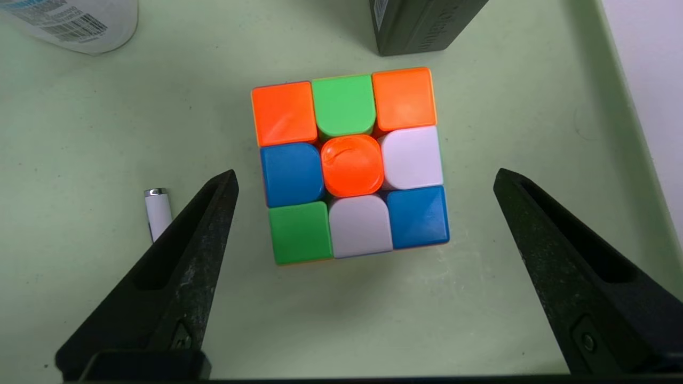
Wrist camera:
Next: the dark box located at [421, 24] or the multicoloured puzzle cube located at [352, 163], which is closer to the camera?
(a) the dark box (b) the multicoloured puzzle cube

b

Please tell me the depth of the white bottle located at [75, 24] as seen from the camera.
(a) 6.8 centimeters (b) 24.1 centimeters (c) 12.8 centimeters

c

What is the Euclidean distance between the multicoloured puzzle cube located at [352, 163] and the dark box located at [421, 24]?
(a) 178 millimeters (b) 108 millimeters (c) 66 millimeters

c

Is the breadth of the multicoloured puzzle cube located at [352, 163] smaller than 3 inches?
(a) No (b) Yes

b

